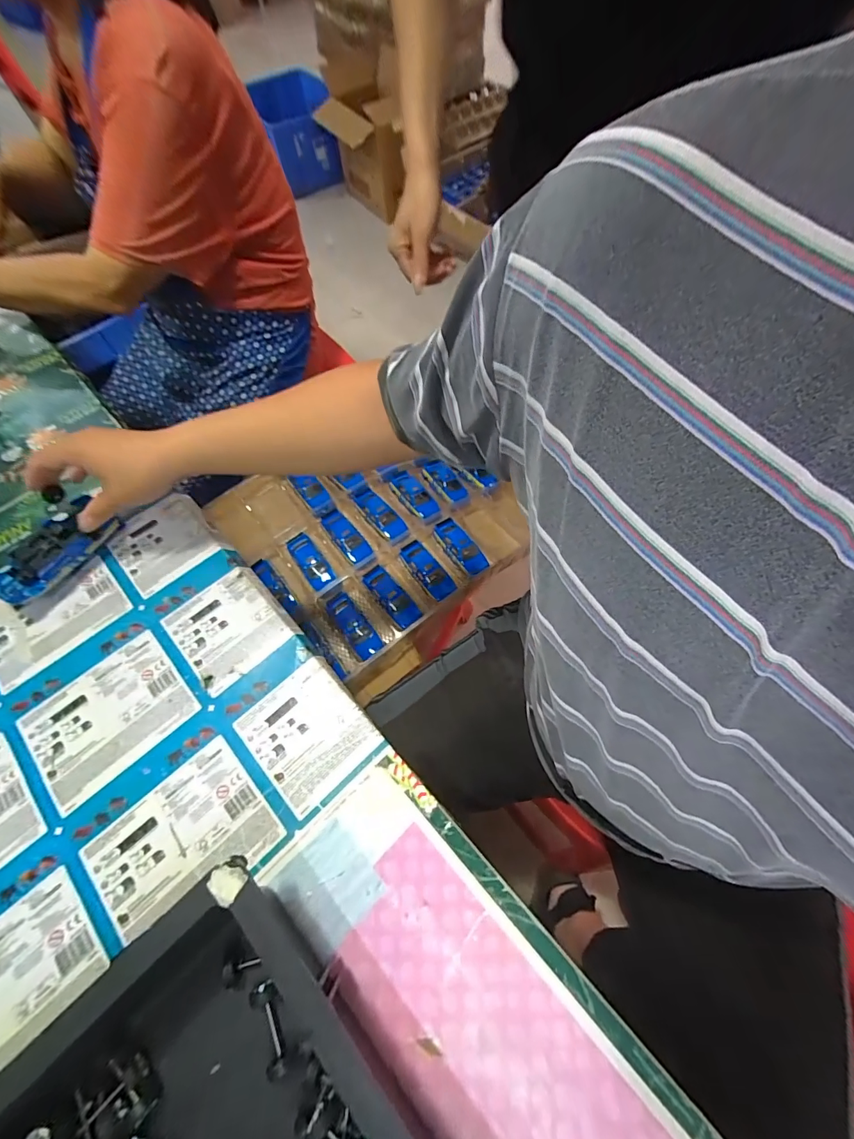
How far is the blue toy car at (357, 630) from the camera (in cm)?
74.2
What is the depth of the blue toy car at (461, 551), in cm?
79.0
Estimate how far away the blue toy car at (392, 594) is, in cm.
75.1
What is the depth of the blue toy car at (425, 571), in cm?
77.0
